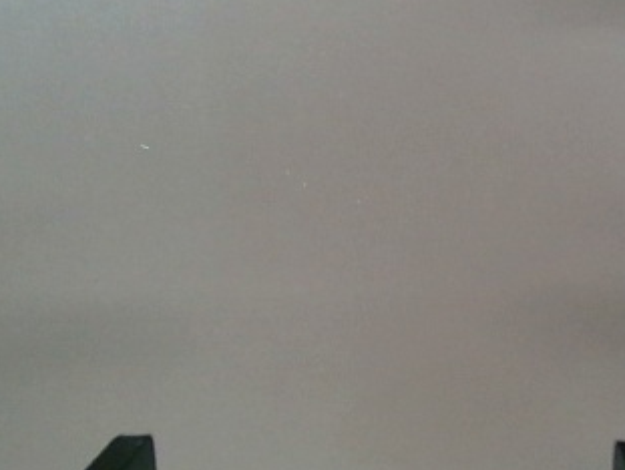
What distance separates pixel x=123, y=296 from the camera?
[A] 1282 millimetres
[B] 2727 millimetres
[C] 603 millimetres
[C]
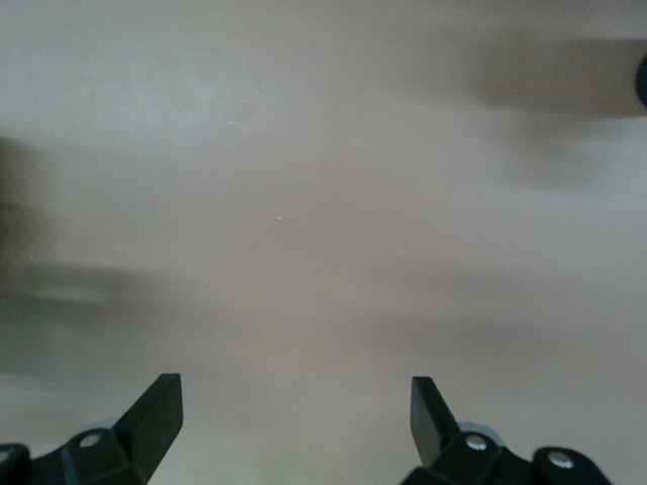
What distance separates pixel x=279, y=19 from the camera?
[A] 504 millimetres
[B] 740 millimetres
[A]
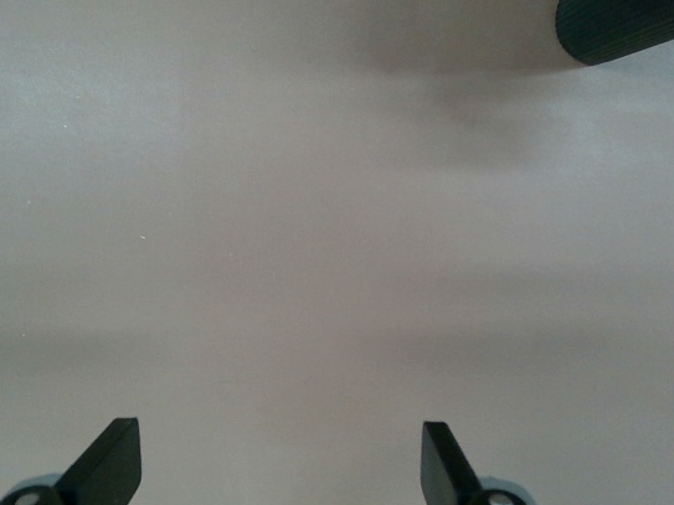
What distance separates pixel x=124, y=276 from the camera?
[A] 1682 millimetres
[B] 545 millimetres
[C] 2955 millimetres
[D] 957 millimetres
[B]
